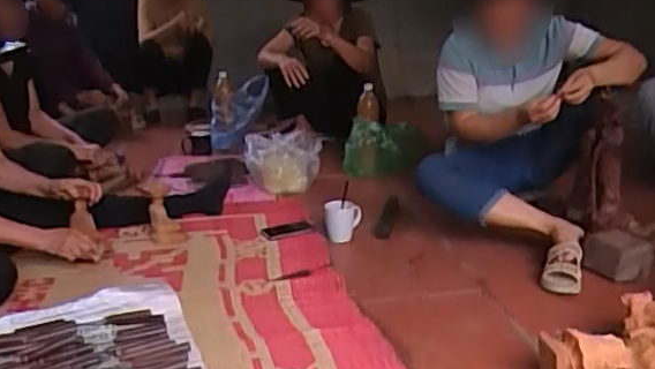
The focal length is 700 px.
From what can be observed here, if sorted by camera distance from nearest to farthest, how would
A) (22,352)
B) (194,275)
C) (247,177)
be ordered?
(22,352) → (194,275) → (247,177)

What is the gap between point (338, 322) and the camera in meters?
1.451

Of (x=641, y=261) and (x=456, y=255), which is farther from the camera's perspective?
(x=456, y=255)

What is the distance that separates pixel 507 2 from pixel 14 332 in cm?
148.9

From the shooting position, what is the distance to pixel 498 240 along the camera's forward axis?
1779mm

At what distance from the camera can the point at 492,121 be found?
1.804 metres

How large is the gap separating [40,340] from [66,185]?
45.9cm

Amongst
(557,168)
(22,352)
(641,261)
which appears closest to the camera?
(22,352)

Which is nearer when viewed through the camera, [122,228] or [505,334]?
[505,334]

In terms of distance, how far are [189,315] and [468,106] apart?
0.895 metres

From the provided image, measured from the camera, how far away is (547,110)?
168.1 centimetres

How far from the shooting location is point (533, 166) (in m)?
1.898

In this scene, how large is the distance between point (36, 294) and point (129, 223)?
0.380 meters

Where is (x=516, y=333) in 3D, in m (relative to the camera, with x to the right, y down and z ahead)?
(0.375, 0.297, 1.374)

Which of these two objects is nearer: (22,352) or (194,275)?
(22,352)

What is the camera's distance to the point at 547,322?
158.0 centimetres

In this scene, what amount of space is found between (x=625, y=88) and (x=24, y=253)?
5.136 feet

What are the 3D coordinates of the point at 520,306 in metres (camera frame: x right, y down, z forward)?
(0.450, 0.284, 1.614)

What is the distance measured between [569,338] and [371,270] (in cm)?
66.8

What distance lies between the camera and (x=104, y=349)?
1.370m

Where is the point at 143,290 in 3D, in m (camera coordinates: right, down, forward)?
(-0.396, 0.228, 1.512)

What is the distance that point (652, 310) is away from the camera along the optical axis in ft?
4.171

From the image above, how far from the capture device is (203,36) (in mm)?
2815
